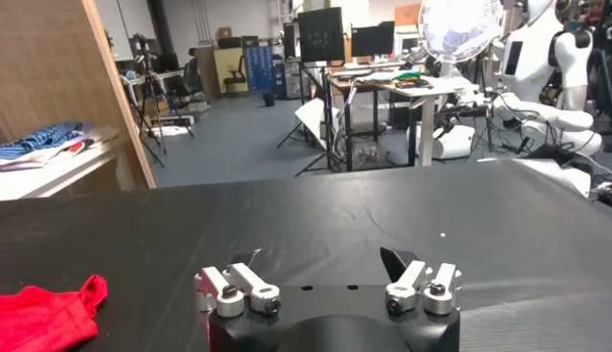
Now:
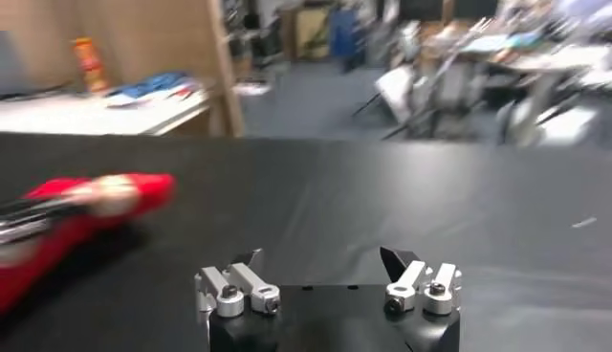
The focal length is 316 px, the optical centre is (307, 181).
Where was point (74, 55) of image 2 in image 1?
out of view
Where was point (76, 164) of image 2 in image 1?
out of view
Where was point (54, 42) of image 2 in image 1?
out of view
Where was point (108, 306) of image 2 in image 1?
out of view
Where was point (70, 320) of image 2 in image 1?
out of view
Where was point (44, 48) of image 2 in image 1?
out of view
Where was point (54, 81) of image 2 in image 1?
out of view
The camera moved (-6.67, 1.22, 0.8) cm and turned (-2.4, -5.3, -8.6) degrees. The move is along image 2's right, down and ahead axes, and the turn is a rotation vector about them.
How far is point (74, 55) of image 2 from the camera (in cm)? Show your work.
In image 1: out of view, so can't triangulate
Estimated depth ≈ 138.2 cm
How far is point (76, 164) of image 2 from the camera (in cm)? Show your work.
In image 1: out of view, so can't triangulate
Estimated depth ≈ 62.5 cm
